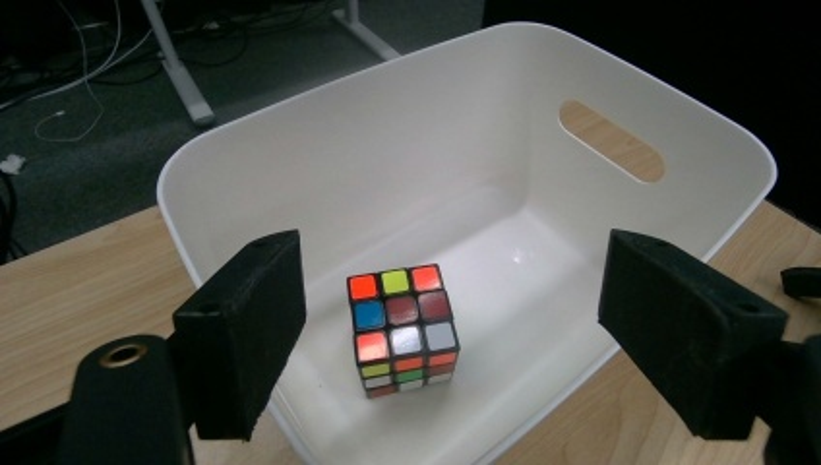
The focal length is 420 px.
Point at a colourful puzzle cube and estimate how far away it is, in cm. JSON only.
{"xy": [405, 340], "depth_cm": 22.7}
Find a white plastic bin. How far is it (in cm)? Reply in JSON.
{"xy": [421, 163], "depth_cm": 31.0}
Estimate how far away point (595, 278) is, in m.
0.329
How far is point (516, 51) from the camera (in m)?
0.287
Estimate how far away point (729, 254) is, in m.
0.358
